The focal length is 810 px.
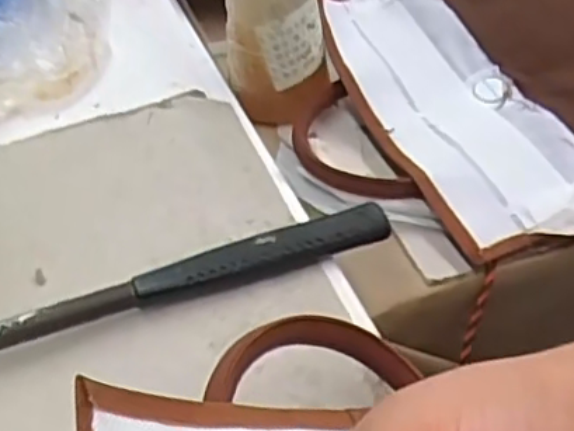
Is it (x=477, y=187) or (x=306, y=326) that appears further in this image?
(x=477, y=187)

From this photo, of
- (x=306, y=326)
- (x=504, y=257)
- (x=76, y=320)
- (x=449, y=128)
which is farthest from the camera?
(x=449, y=128)

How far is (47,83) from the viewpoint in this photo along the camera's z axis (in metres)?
0.532

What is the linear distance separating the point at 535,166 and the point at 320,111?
149 mm

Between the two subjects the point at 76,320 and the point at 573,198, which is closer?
the point at 76,320

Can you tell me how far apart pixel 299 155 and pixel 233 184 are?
54 mm

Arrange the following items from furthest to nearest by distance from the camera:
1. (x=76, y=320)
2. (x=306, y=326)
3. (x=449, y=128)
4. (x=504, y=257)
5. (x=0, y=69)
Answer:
(x=0, y=69) > (x=449, y=128) > (x=504, y=257) > (x=76, y=320) > (x=306, y=326)

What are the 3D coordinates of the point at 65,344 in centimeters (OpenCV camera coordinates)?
(-10.4, 6.1, 38.3)

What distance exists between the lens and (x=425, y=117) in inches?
19.67

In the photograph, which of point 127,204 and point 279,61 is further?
point 279,61

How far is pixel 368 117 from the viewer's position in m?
0.505

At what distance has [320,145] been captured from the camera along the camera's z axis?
498 millimetres

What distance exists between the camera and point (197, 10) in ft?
2.083

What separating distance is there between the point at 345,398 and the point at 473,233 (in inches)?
5.11

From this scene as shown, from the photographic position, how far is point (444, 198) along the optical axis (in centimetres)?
45.0

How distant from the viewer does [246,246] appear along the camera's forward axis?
400 millimetres

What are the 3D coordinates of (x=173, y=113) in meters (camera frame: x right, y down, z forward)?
(-0.072, -0.065, 0.511)

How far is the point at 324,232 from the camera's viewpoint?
40.3cm

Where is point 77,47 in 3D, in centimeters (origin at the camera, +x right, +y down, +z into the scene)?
(-14.2, -11.4, 54.8)

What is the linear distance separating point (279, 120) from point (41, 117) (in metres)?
0.154

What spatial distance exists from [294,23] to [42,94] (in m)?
0.171

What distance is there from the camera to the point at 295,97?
1.727 feet

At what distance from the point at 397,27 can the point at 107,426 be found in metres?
0.398
